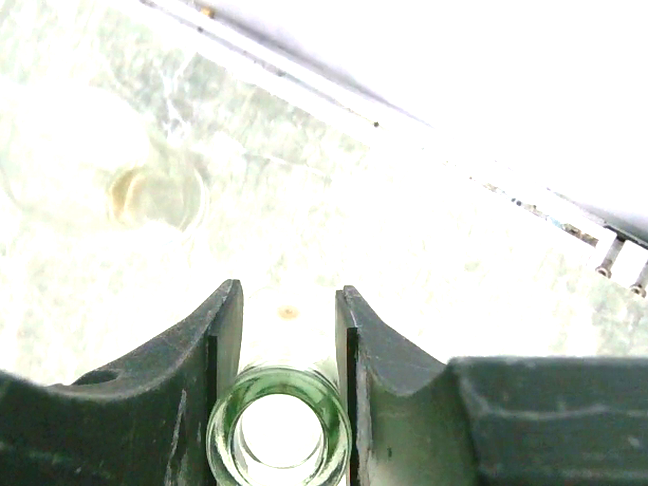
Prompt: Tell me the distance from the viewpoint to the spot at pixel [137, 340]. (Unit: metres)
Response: 0.378

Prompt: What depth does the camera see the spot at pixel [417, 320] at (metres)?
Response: 0.368

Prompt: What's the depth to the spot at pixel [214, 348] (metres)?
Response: 0.101

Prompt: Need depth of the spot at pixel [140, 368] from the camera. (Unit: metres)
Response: 0.081

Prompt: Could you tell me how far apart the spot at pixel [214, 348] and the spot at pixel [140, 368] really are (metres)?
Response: 0.022

